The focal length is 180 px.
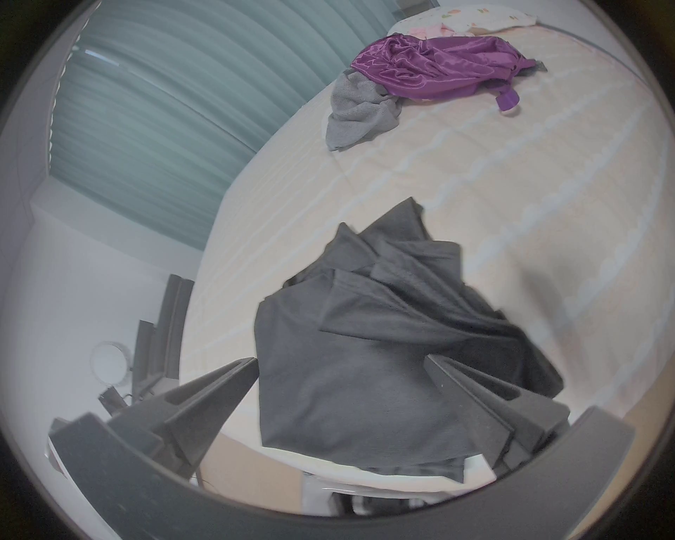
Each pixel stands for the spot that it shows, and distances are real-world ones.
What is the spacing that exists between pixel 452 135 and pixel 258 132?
157.3cm

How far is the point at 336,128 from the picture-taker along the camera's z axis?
30.2cm

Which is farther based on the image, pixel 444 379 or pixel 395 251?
pixel 395 251

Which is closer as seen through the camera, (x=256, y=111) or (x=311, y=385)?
(x=311, y=385)

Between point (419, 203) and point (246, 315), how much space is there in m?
0.350

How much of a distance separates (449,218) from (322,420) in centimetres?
22.7

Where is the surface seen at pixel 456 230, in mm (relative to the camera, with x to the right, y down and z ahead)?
(109, -36, 146)

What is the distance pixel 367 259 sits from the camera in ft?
0.596

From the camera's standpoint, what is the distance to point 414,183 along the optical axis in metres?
0.192

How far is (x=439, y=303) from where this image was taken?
0.415 feet

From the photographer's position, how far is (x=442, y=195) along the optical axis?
16.5 centimetres

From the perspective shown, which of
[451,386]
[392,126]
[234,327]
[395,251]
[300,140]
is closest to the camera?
[451,386]

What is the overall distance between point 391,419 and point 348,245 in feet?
0.568

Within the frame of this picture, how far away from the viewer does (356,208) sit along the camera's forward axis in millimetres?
238

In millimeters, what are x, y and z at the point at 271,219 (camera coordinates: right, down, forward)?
(-157, -121, 413)

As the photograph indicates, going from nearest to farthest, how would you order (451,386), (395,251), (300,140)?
(451,386), (395,251), (300,140)

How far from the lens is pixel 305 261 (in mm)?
269

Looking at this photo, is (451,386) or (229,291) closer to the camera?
(451,386)

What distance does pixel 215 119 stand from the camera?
988 millimetres

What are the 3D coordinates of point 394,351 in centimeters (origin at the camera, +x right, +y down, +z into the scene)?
(4.5, 6.2, 13.0)

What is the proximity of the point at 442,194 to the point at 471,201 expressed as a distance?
32 mm

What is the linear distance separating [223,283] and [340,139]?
492mm

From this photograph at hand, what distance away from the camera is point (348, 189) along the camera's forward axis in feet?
0.863
